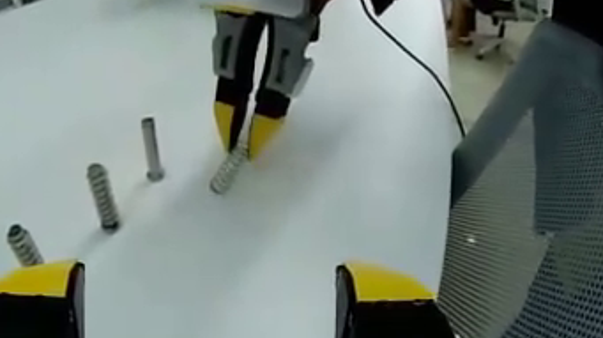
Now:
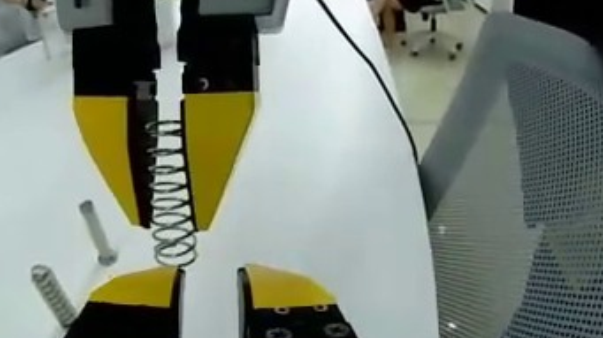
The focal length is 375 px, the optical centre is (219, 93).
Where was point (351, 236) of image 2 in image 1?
[377, 196]
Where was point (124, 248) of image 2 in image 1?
[172, 170]
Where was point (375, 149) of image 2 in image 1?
[416, 127]
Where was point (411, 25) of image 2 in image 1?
[480, 27]
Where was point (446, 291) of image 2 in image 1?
[450, 266]
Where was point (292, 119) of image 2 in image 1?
[346, 85]
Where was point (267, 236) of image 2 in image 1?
[303, 180]
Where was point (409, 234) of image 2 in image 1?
[429, 207]
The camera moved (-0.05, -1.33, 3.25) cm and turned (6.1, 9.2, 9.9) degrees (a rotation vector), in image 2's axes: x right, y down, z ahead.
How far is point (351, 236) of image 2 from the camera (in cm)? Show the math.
Match in image 1: (377, 196)
Lens distortion: too large to triangulate
Estimated depth ≈ 26.3 cm
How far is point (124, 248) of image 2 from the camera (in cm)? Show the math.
Match in image 1: (172, 170)
Lens distortion: too large to triangulate
Estimated depth ≈ 28.4 cm
